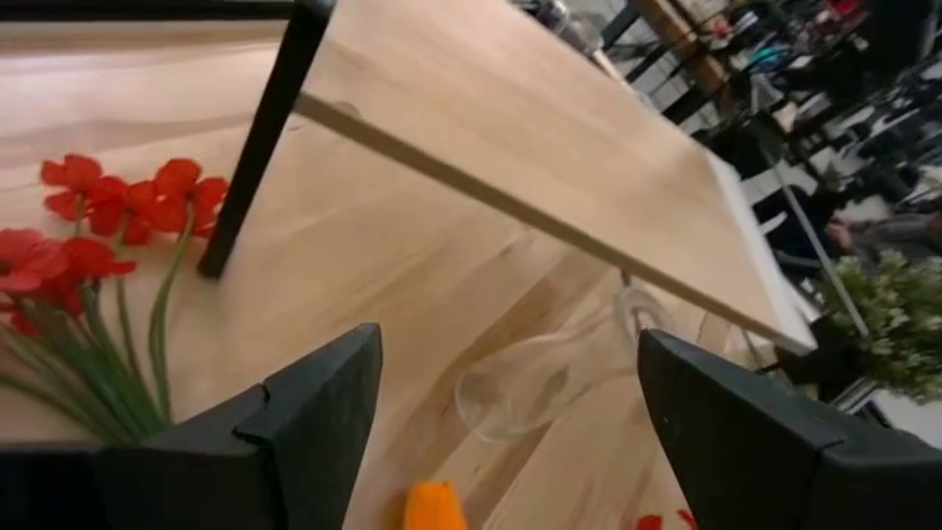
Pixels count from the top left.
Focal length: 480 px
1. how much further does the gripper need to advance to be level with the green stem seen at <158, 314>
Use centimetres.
Around 12.5 centimetres.
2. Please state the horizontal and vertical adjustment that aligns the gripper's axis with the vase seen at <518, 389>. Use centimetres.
Right: 2.3 centimetres and down: 15.8 centimetres.
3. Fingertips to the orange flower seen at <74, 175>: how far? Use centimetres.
Around 25.6 centimetres.
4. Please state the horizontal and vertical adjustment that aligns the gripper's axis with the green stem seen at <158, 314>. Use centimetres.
Left: 17.5 centimetres and down: 5.1 centimetres.
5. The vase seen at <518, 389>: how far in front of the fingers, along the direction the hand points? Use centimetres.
Around 21.8 centimetres.
